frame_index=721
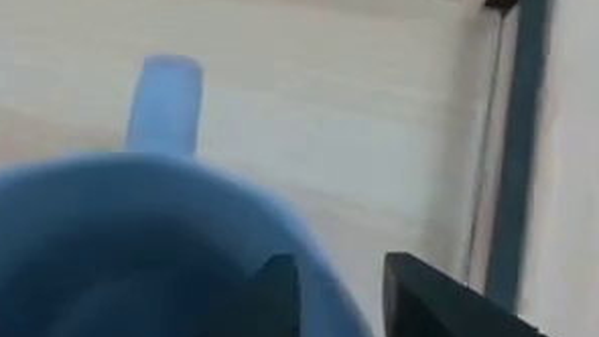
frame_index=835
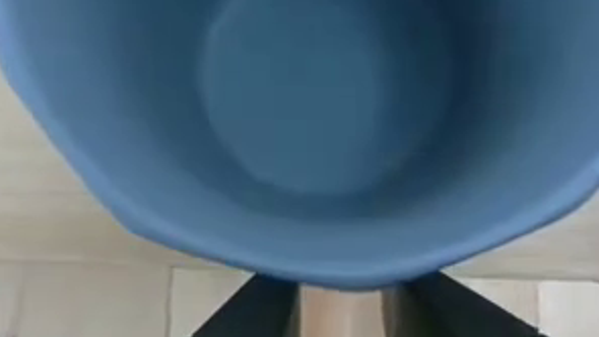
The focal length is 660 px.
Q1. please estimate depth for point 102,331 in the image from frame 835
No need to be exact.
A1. 317 millimetres

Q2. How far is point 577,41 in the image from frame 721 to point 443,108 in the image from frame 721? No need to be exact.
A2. 248 millimetres

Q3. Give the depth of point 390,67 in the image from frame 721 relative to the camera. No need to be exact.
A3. 243 millimetres

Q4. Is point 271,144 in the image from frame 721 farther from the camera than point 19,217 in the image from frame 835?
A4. yep

